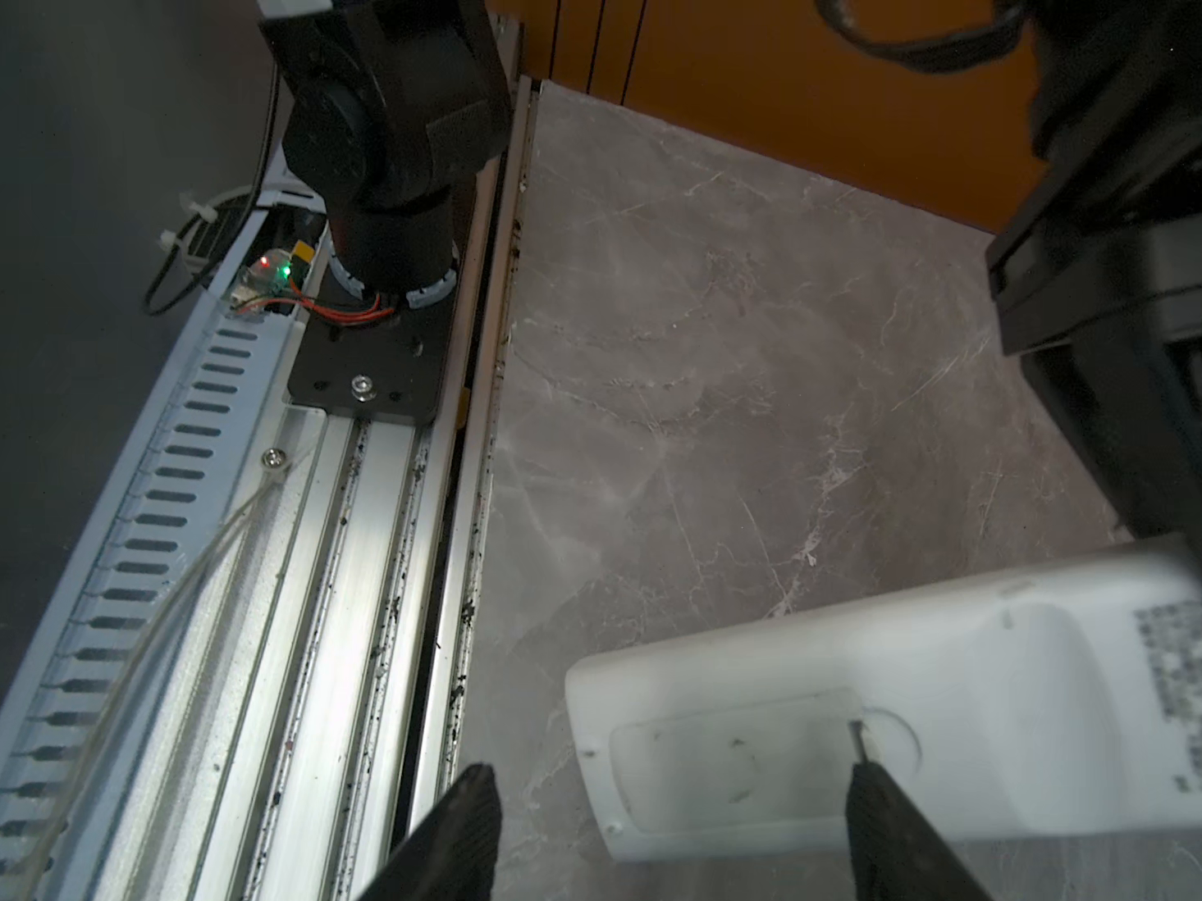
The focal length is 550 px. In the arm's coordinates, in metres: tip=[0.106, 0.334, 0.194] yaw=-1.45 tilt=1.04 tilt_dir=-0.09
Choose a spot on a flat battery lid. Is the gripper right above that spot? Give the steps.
Flat battery lid: at (724, 767)
Spot straight below the gripper: (614, 800)
Offset right in the picture: about 0.020 m
Offset up in the picture: about 0.006 m
Picture right, in the arm's axes = (cos(yaw), sin(yaw)) = (cos(-1.45), sin(-1.45)) = (0.121, -0.993)
Picture up, in the arm's axes = (-sin(yaw), cos(yaw)) = (0.993, 0.121)
Move = offset right * picture right + offset up * picture up = 0.020 * (0.121, -0.993) + 0.006 * (0.993, 0.121) = (0.008, -0.019) m
New position = tip + move = (0.106, 0.334) + (0.008, -0.019) = (0.114, 0.315) m
Length of the move = sqrt(0.008^2 + (-0.019)^2) = 0.021 m
Lined up (within 0.02 m)? 0.021 >= 0.02, so no
